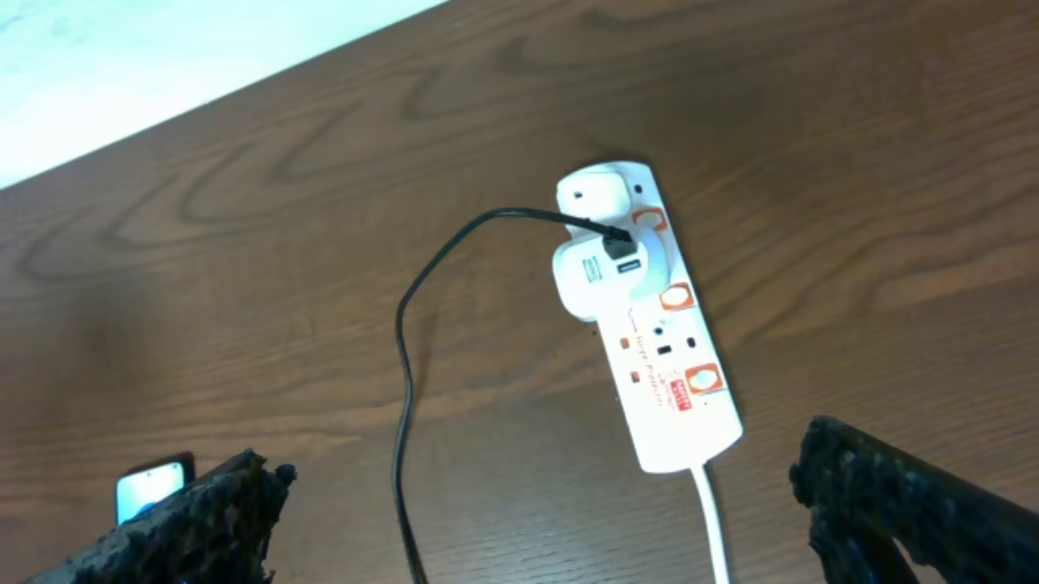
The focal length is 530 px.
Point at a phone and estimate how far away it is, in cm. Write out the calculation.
Pixel: (159, 477)
Endpoints: (115, 503), (193, 458)
Size in the image = √((193 - 115)² + (503 - 458)²) = 90 px
True size ≈ 7.7 cm
Depth = focal length · true size / size in the image = 530 · 7.7 / 90 = 45.3 cm
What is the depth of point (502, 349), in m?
0.388
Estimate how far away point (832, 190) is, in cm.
35.4
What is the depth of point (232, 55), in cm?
47.8
